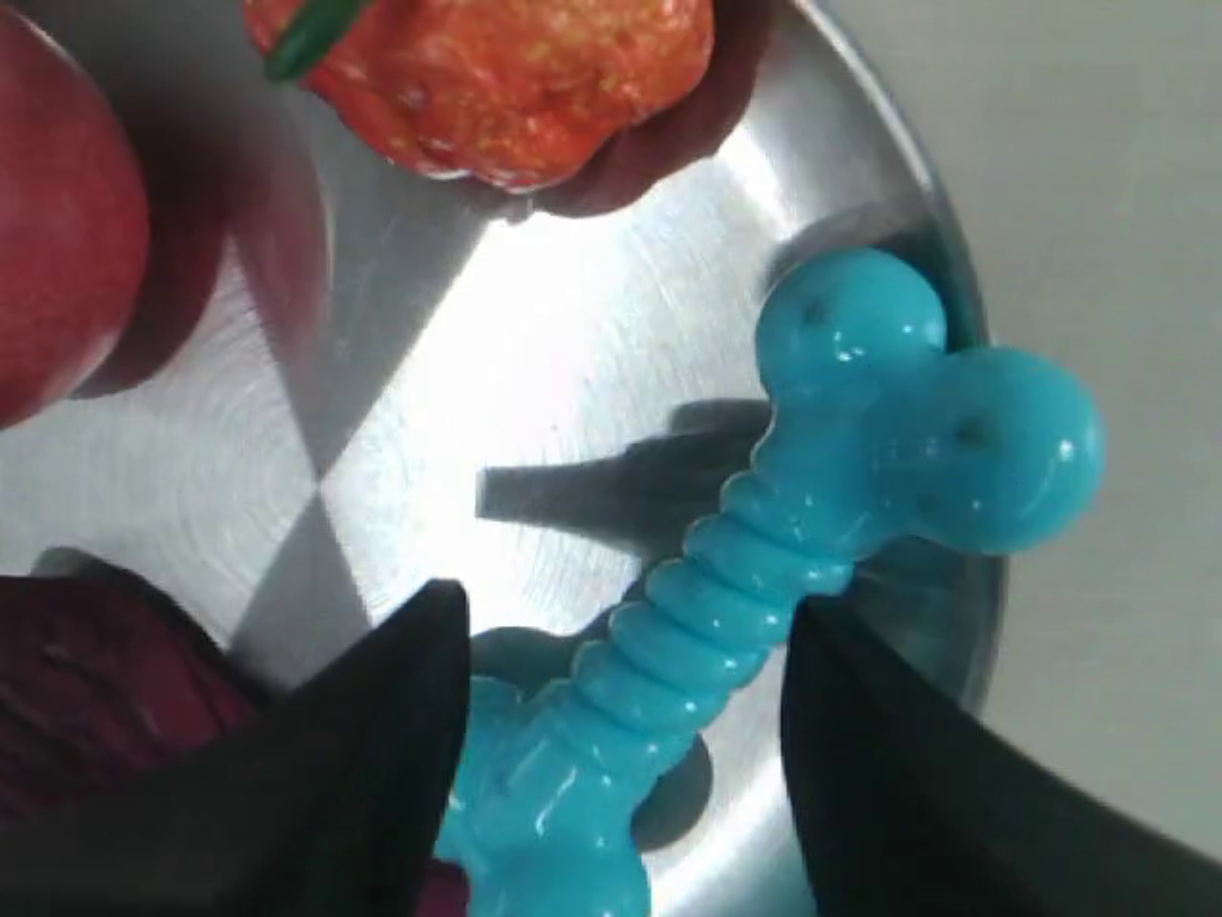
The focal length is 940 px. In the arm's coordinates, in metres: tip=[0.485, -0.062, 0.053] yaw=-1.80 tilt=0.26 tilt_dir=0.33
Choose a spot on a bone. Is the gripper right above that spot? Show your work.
Bone: at (764, 554)
Where the gripper would land: (643, 600)
Error right in the image ≈ 0.019 m
Error up in the image ≈ 0.010 m
Image right, in the arm's axes = (cos(yaw), sin(yaw)) = (cos(-1.80), sin(-1.80)) = (-0.227, -0.974)
Image up, in the arm's axes = (-sin(yaw), cos(yaw)) = (0.974, -0.227)
Move = error right * image right + error up * image up = 0.019 * (-0.227, -0.974) + 0.010 * (0.974, -0.227) = (0.005, -0.021) m
New position = tip + move = (0.485, -0.062) + (0.005, -0.021) = (0.490, -0.083) m
Distance to move = sqrt(0.005^2 + (-0.021)^2) = 0.022 m
Lined up (within 0.02 m)? 0.022 >= 0.02, so no
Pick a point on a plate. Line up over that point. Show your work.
Plate: at (442, 383)
Where the gripper would land: (643, 600)
Error right in the image ≈ -0.043 m
Error up in the image ≈ 0.031 m
Image right, in the arm's axes = (cos(yaw), sin(yaw)) = (cos(-1.80), sin(-1.80)) = (-0.227, -0.974)
Image up, in the arm's axes = (-sin(yaw), cos(yaw)) = (0.974, -0.227)
Move = error right * image right + error up * image up = -0.043 * (-0.227, -0.974) + 0.031 * (0.974, -0.227) = (0.040, 0.035) m
New position = tip + move = (0.485, -0.062) + (0.040, 0.035) = (0.525, -0.027) m
Distance to move = sqrt(0.040^2 + 0.035^2) = 0.053 m
Already lined up (within 0.02 m)? 0.053 >= 0.02, so no
